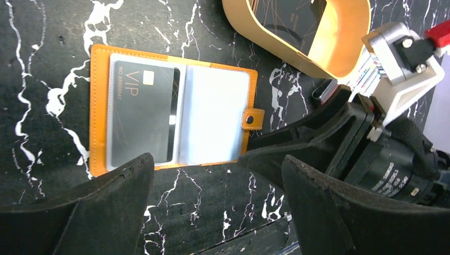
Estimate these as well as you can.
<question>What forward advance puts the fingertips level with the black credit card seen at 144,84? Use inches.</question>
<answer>2.8</answer>
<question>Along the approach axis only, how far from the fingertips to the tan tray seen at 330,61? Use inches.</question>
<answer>7.1</answer>
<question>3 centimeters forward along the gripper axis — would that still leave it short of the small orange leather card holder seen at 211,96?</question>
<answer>Yes</answer>
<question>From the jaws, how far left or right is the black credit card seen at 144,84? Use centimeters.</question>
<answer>left: 6.3</answer>
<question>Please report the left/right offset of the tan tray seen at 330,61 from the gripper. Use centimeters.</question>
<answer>right: 14.7</answer>
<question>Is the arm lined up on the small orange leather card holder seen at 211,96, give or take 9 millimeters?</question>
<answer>No</answer>
